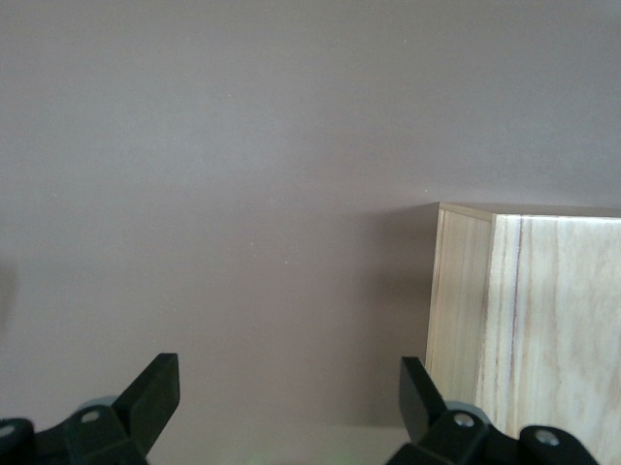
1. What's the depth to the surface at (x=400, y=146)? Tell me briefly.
In camera coordinates, the surface at (x=400, y=146) has a depth of 0.604 m.
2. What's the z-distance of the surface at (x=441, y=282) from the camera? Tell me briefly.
The surface at (x=441, y=282) has a depth from the camera of 0.596 m.
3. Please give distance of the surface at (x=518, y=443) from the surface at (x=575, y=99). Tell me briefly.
The 3D distance between the surface at (x=518, y=443) and the surface at (x=575, y=99) comes to 0.658 m.
